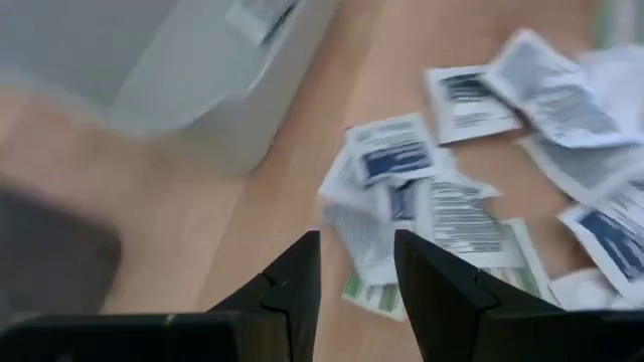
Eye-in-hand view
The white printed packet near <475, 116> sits 12.6 cm from the gripper's fingertips.
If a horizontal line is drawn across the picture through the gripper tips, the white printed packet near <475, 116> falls above it.
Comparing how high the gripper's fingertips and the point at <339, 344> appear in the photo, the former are higher.
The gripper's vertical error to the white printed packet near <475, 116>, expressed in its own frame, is 2.8 cm up.
